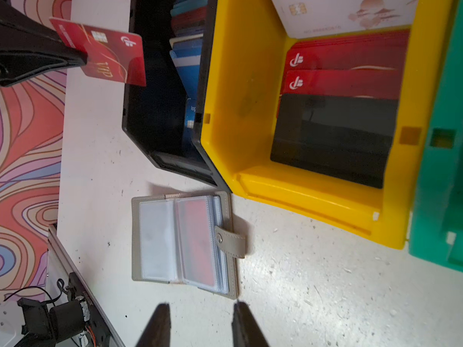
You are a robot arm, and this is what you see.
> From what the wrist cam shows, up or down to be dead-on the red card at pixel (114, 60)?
up
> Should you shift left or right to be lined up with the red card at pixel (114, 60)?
left
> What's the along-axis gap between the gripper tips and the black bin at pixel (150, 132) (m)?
0.213
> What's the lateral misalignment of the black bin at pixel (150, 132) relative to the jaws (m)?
left 0.061
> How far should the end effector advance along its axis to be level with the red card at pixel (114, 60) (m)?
0.156
